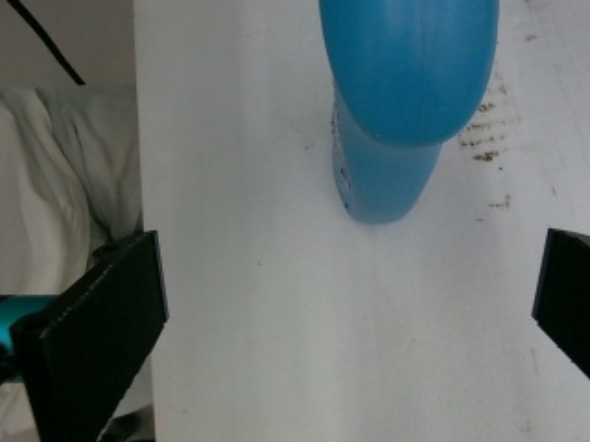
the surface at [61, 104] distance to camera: 0.44 m
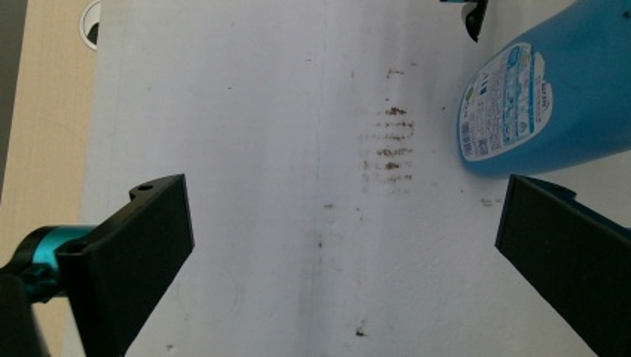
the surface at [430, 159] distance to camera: 0.26 m
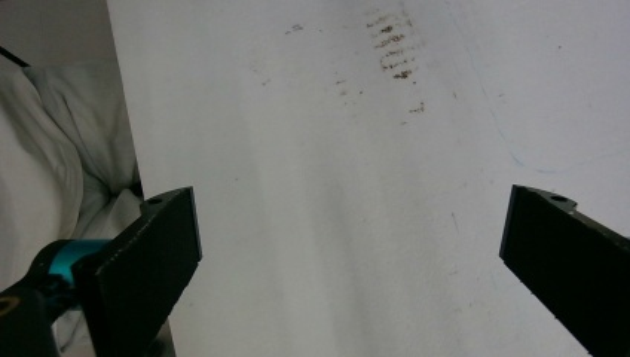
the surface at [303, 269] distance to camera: 0.25 m
